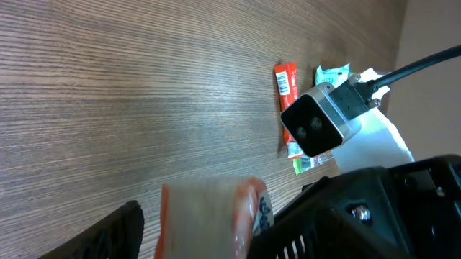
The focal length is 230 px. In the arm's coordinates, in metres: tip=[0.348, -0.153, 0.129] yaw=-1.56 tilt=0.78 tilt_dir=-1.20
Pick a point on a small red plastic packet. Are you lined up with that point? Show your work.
Small red plastic packet: pixel (285, 69)
Where the gripper would land if lowered straight down: (115, 143)
Offset right in the picture ~ 0.228 m
Offset up in the picture ~ 0.071 m
Picture right, in the arm's axes = (cos(yaw), sin(yaw)) = (cos(-1.56), sin(-1.56)) = (0.011, -1.000)
Picture up, in the arm's axes = (-sin(yaw), cos(yaw)) = (1.000, 0.011)
Move = offset right * picture right + offset up * picture up = 0.228 * (0.011, -1.000) + 0.071 * (1.000, 0.011) = (0.074, -0.227) m
New position = tip + move = (0.348, -0.153) + (0.074, -0.227) = (0.422, -0.380) m
Length of the move = sqrt(0.074**2 + (-0.227)**2) = 0.239 m
Lined up (within 0.02 m)? 0.239 >= 0.02, so no
